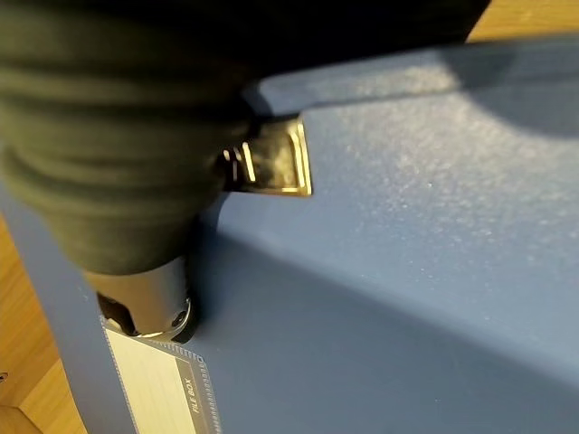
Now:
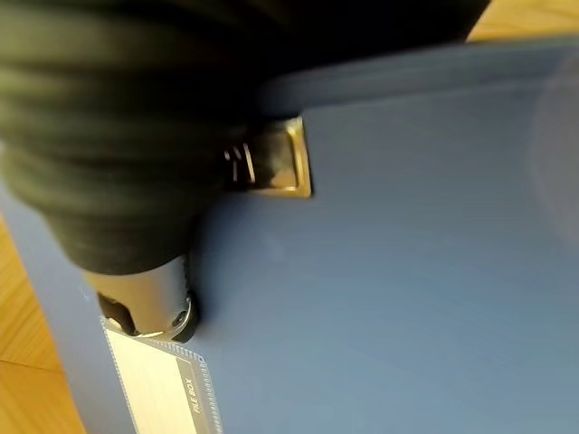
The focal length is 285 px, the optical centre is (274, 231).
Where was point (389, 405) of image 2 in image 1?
out of view
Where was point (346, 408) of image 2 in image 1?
out of view
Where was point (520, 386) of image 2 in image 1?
out of view
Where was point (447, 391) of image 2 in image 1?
out of view
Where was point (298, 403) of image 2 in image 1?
out of view
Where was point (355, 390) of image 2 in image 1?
out of view
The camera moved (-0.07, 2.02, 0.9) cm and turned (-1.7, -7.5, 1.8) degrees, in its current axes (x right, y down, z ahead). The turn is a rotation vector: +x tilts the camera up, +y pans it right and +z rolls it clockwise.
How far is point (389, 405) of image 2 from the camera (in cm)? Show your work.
In image 1: out of view, so can't triangulate
Estimated depth ≈ 7.7 cm
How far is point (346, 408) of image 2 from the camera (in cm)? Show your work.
In image 1: out of view, so can't triangulate
Estimated depth ≈ 8.4 cm
